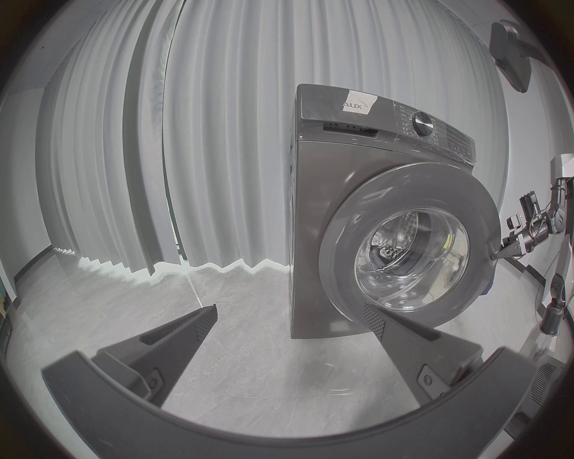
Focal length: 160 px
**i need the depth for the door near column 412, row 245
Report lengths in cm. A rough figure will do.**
roughly 46 cm

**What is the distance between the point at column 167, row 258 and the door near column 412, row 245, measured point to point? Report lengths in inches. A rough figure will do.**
roughly 55 in

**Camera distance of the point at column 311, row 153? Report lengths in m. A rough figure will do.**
roughly 0.29 m

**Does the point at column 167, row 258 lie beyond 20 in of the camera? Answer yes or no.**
yes

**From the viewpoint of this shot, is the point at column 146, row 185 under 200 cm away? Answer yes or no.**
yes

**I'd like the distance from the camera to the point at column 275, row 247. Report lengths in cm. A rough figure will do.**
roughly 94 cm

